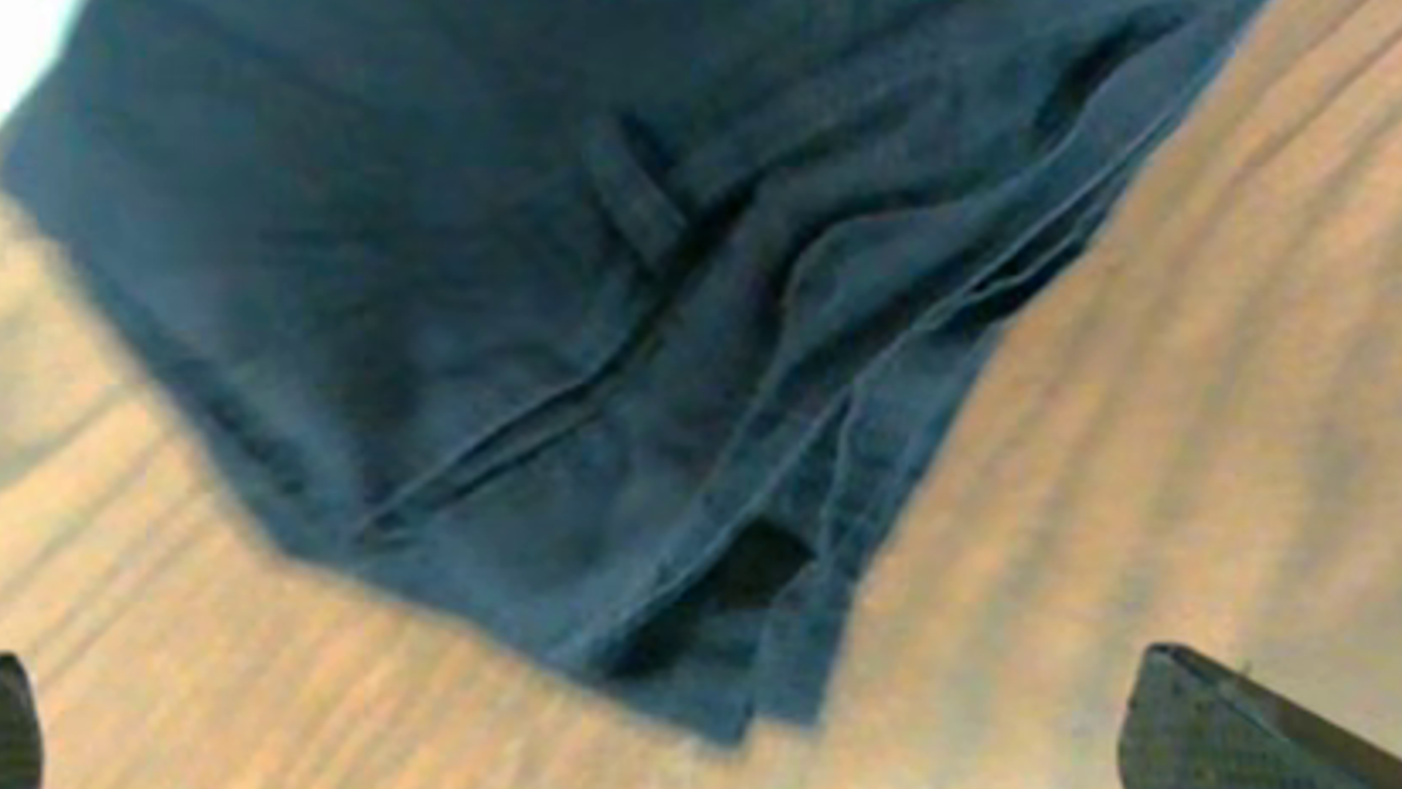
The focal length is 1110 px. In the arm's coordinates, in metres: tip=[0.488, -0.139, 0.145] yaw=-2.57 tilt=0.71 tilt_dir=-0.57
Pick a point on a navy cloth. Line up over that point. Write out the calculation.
Navy cloth: pixel (638, 56)
Going straight down, the gripper lands at: (821, 642)
Offset right in the picture ≈ -0.036 m
Offset up in the picture ≈ 0.138 m
Picture right, in the arm's axes = (cos(yaw), sin(yaw)) = (cos(-2.57), sin(-2.57)) = (-0.841, -0.541)
Picture up, in the arm's axes = (-sin(yaw), cos(yaw)) = (0.541, -0.841)
Move = offset right × picture right + offset up × picture up = -0.036 × (-0.841, -0.541) + 0.138 × (0.541, -0.841) = (0.105, -0.097) m
Goal = tip + move = (0.488, -0.139) + (0.105, -0.097) = (0.593, -0.236) m
Length of the move = √(0.105² + (-0.097)²) = 0.143 m
Lined up already (within 0.02 m)? 0.143 ≥ 0.02, so no
